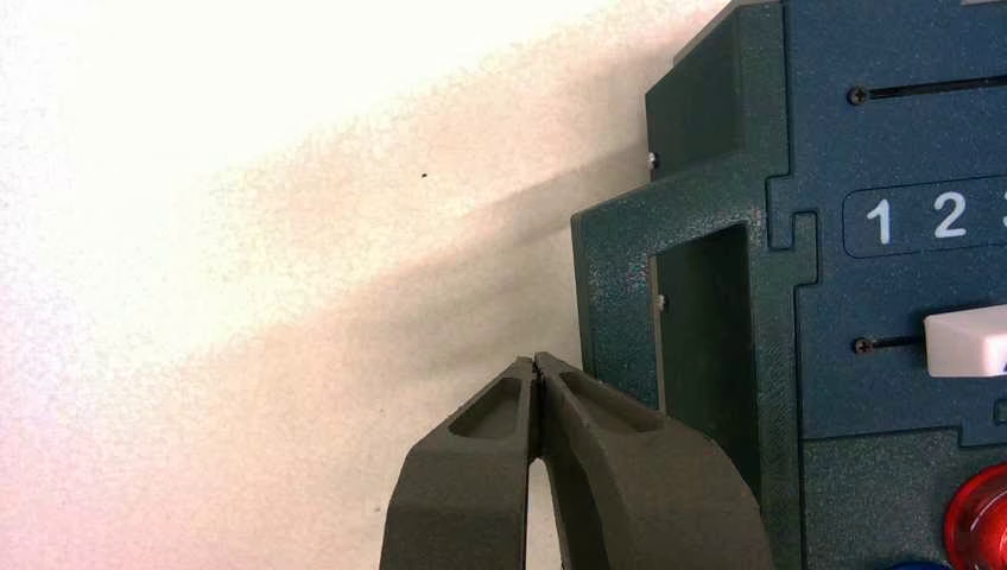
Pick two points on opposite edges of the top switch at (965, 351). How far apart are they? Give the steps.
Real span ≈ 1.5 cm
Edge pixels: (965, 311), (965, 377)
Span in the image = 377 - 311 = 66 px
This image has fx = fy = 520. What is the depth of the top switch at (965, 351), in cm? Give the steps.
Depth = focal length * real span / span in the image = 520 * 1.5 / 66 = 11.8 cm
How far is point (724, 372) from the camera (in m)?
0.138
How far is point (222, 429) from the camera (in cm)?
19.5
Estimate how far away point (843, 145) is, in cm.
11.5
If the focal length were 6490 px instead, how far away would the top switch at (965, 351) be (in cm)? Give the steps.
Depth = focal length * real span / span in the image = 6490 * 1.5 / 66 = 147.5 cm
